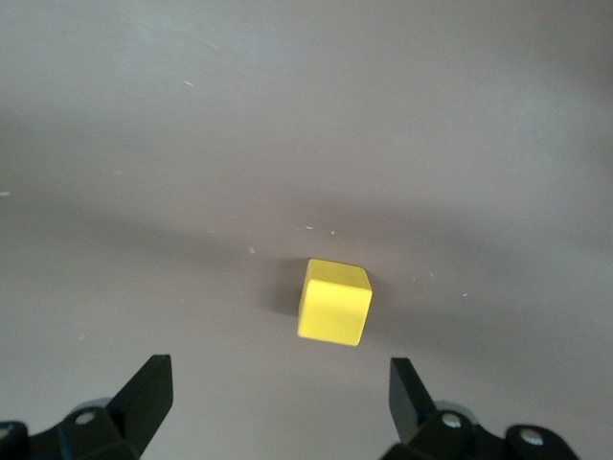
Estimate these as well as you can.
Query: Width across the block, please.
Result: about 2.1 inches
